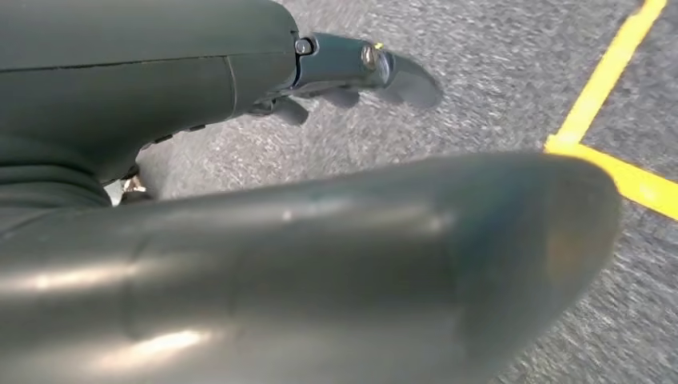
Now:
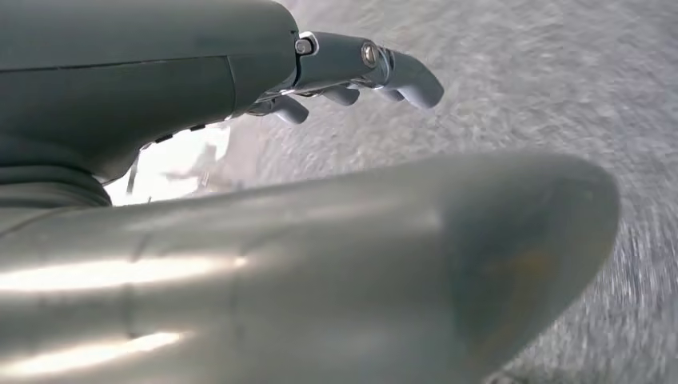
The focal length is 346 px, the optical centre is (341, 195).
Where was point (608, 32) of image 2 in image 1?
[427, 134]
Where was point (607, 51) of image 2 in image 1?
[430, 146]
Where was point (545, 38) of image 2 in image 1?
[391, 142]
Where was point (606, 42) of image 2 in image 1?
[428, 140]
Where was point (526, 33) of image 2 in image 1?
[378, 140]
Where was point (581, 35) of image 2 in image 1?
[412, 138]
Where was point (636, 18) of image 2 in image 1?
[439, 124]
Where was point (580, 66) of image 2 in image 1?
[418, 157]
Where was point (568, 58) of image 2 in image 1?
[408, 154]
